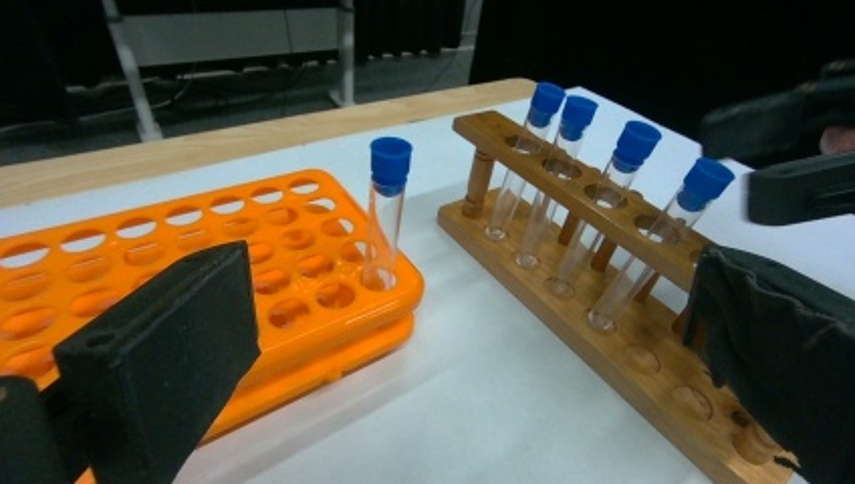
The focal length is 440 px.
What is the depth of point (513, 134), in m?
0.27
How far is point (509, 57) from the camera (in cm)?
143.3
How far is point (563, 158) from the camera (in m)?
0.24
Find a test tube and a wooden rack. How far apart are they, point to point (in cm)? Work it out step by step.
Test tube: at (390, 148), depth ≈ 17.2 cm
Wooden rack: at (640, 357), depth ≈ 23.7 cm
Offset in the image plane ≈ 16.4 cm
Depth offset = 23.7 − 17.2 = 6.5 cm
Total distance = √(offset in the image plane² + depth offset²) = √(16.4² + 6.5²) = 17.6 cm
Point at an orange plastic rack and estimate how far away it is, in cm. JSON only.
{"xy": [333, 323], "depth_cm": 19.0}
